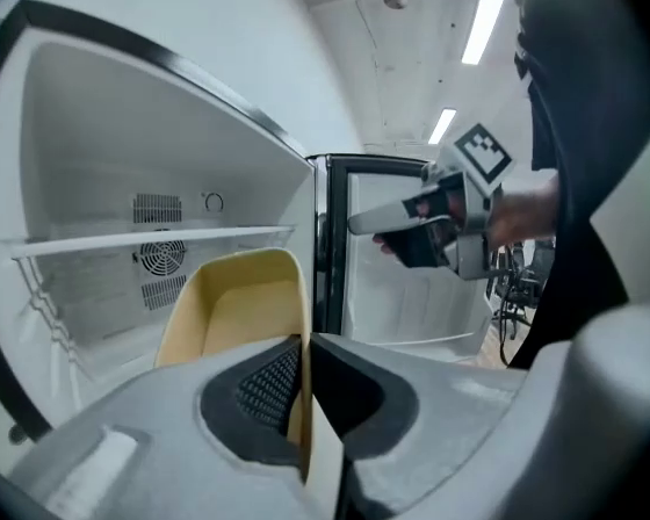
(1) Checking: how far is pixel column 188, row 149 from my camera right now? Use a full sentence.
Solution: The estimated depth of pixel column 188, row 149 from the camera is 16.0 centimeters.
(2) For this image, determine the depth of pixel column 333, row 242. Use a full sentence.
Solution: The z-distance from the camera to pixel column 333, row 242 is 31.7 centimeters.
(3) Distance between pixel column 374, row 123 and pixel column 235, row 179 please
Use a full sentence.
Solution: The vector from pixel column 374, row 123 to pixel column 235, row 179 has a length of 369.1 centimeters.
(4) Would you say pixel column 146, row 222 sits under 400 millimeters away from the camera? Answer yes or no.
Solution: yes
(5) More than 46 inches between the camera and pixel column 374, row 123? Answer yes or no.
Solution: yes
